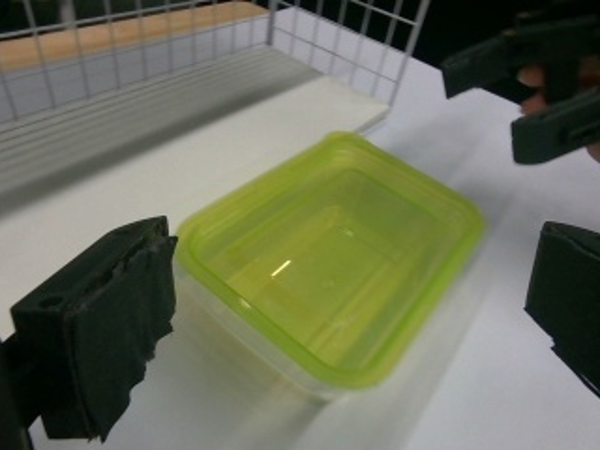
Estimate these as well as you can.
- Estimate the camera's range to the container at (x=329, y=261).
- 247 millimeters
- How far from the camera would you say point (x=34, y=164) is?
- 246 millimeters
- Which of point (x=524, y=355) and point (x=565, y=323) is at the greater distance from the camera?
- point (x=524, y=355)
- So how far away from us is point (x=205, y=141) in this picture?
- 291 millimeters
